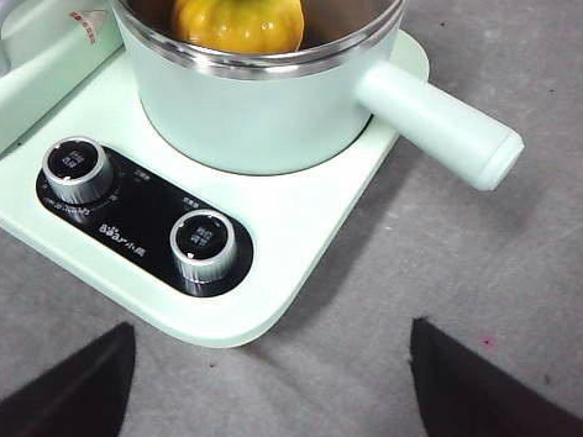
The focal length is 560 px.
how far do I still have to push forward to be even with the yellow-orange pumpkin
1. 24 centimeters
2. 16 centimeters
1

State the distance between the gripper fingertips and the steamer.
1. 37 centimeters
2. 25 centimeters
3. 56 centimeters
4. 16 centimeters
4

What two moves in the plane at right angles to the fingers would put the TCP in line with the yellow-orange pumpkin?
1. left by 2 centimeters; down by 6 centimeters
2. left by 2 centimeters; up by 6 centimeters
2

